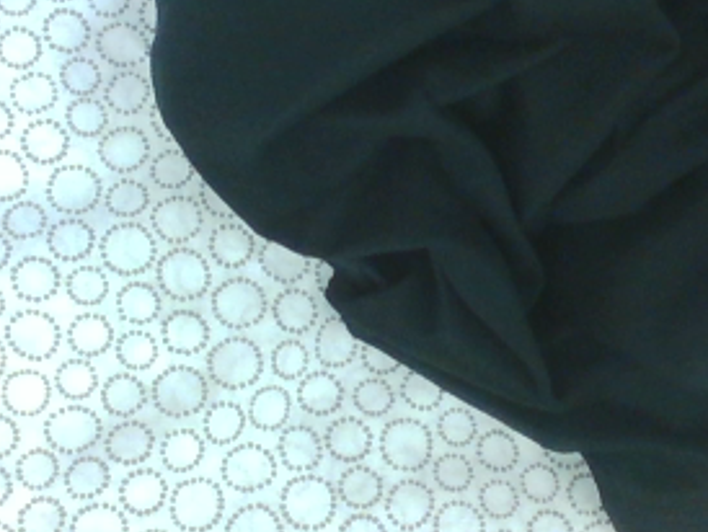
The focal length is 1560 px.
Question: I want to know how far the spot at pixel (208,316) is from the spot at pixel (394,194). [centimetres] No need to be exact. Answer in a sentence.
Answer: I get 9 cm.

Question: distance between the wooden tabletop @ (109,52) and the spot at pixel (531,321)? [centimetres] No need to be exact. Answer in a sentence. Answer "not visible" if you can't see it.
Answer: not visible

Question: the depth at the spot at pixel (370,161)? [centimetres] No need to be exact. Tell me briefly.
Answer: Roughly 44 cm.

Question: At what distance from the camera does the clothes @ (567,52) appear? [centimetres] No need to be exact. Tell me briefly. Answer "not visible" if you can't see it.
Answer: 43 cm from the camera.

